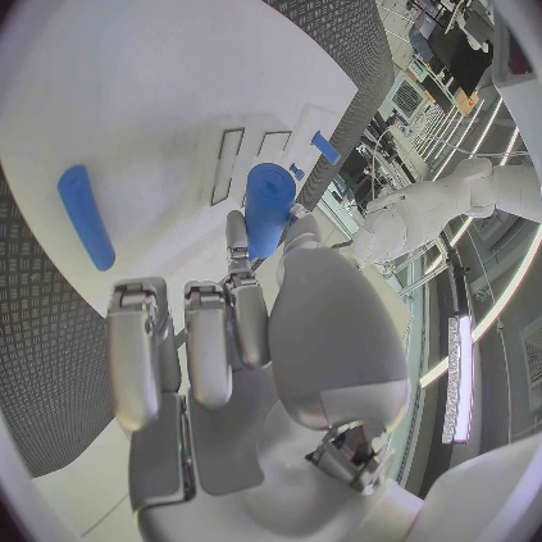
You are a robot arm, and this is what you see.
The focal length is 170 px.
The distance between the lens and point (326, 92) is 15.5 cm.
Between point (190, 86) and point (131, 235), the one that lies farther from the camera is point (131, 235).
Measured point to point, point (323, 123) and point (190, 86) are 20.8 cm apart.
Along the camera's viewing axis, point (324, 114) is 18.9 cm out.
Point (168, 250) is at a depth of 13.8 cm.
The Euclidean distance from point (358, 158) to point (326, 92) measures 158.0 cm.
